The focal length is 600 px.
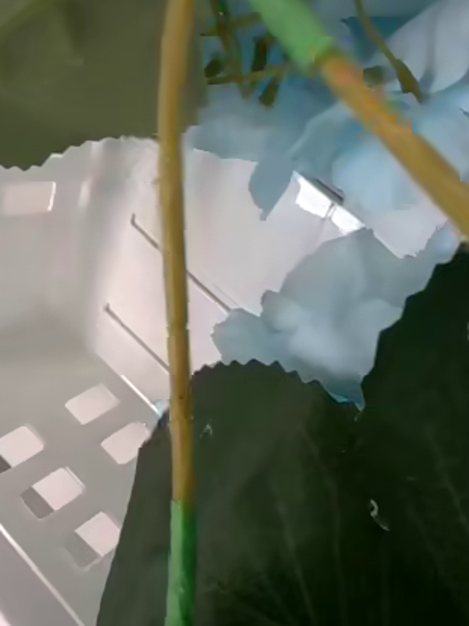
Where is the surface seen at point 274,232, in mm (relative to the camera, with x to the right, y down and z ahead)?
(14, -28, 210)

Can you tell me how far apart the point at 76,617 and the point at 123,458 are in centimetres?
7.0

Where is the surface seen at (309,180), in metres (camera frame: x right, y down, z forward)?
(0.024, -0.042, 0.195)

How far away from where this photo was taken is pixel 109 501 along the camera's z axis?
233 millimetres

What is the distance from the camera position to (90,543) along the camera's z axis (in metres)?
0.217

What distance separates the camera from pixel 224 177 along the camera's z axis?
0.215 meters

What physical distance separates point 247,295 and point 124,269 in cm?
6.4

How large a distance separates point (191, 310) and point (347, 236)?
0.086m

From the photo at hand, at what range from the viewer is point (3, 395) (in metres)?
0.252

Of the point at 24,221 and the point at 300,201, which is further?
the point at 24,221

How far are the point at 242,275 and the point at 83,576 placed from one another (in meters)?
0.125

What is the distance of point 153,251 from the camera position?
0.246 meters

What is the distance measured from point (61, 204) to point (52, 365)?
7.4 centimetres

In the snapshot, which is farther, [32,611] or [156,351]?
[156,351]

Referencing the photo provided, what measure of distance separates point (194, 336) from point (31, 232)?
79mm

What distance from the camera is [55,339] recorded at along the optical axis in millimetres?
281

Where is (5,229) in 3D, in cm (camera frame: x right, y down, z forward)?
(-9.0, -3.3, 23.8)

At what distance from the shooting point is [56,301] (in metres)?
0.279

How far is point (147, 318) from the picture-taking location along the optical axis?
0.261 m

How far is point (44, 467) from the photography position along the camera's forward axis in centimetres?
23.4
